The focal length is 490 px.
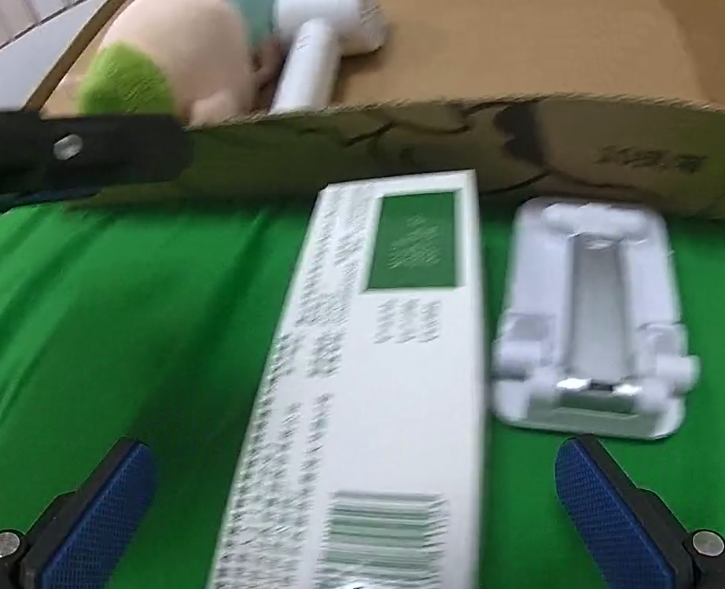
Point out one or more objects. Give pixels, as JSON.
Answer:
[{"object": "long white carton", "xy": [369, 406]}, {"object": "white stand", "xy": [590, 319]}]

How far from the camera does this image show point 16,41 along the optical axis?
1.657 metres

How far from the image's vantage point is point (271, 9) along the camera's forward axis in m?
0.275

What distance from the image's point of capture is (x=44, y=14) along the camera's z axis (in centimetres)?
153.4

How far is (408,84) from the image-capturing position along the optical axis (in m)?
0.272

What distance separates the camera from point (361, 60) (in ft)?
0.965
